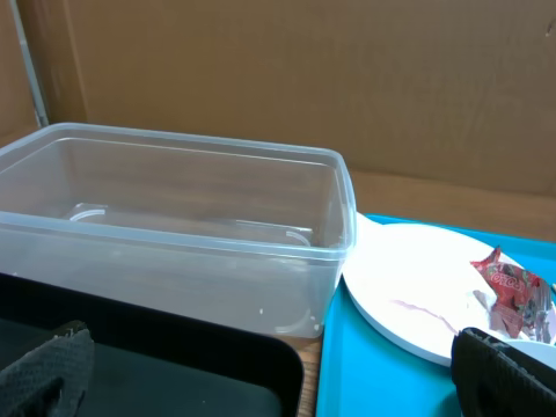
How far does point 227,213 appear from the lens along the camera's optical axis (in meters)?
0.444

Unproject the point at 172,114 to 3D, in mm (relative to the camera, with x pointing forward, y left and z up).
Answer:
(628, 178, 158)

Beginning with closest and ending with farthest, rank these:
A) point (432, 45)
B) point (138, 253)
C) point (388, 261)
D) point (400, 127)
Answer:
point (138, 253)
point (388, 261)
point (432, 45)
point (400, 127)

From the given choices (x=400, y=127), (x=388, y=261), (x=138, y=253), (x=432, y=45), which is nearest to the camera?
(x=138, y=253)

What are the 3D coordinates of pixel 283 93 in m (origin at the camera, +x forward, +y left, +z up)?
(0.573, -0.008, 0.175)

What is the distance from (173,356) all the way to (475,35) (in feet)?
1.689

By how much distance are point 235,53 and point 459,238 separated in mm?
397

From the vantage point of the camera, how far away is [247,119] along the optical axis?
1.992ft

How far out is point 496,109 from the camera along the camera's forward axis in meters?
0.527

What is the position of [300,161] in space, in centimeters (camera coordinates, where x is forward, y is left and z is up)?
(40.3, -2.4, 5.0)

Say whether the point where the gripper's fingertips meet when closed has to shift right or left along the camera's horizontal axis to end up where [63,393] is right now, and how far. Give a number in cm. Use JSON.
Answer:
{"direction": "left", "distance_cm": 4.6}

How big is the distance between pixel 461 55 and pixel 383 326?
0.393 meters

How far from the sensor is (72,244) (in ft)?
0.870

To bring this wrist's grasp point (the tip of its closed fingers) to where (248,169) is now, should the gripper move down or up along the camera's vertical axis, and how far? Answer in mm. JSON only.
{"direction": "up", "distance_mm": 76}

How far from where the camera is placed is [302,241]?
1.368ft

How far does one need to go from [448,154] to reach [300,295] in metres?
0.414

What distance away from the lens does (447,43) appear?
496 millimetres

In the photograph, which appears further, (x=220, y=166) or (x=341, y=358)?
(x=220, y=166)

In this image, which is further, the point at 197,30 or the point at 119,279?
the point at 197,30

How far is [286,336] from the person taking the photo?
0.298 meters

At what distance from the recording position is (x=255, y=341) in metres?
0.245

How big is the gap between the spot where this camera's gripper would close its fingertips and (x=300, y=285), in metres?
0.170

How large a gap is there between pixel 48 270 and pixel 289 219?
0.248 metres

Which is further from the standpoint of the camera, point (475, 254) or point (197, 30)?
point (197, 30)

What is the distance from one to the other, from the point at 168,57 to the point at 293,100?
206 mm

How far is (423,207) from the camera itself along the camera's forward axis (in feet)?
1.691

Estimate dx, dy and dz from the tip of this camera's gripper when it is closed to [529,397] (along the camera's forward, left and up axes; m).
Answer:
(-0.027, -0.048, -0.001)
